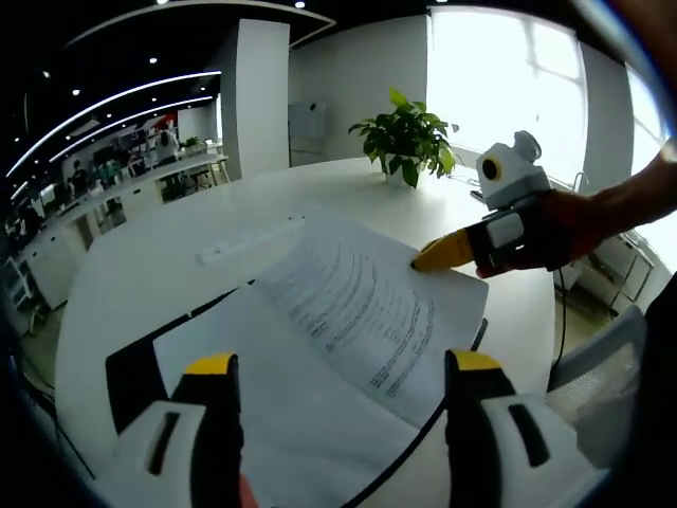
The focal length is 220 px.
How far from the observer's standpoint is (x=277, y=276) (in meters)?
0.329

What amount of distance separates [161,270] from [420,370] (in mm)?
483

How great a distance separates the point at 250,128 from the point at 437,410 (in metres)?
2.880

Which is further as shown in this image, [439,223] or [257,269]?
[439,223]

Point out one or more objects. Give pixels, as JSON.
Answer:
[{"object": "curved page", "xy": [360, 307]}]

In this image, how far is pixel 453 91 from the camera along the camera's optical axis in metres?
1.624

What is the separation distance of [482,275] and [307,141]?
3.462m

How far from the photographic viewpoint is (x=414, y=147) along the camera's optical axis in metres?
0.671

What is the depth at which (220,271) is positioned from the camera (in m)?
0.353

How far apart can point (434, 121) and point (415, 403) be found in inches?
32.48

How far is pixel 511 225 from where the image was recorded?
13.5 centimetres

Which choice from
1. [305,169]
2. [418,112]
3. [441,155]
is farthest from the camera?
[305,169]

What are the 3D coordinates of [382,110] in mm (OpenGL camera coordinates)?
(483, 1693, -2207)

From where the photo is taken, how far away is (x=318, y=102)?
8.693ft

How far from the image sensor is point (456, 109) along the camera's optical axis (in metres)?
1.707

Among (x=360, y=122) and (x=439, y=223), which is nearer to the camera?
(x=439, y=223)

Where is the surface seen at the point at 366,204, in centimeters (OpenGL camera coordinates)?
(7.2, 14.2, -62.6)

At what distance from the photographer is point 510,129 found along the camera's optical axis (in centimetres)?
142.4
